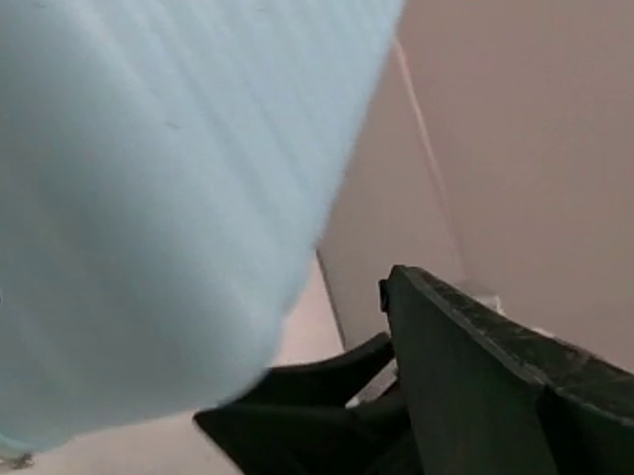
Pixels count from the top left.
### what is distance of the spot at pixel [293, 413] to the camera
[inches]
14.6

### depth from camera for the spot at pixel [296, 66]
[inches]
11.1

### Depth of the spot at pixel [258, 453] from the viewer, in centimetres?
37.1

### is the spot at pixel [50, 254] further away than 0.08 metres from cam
Yes.

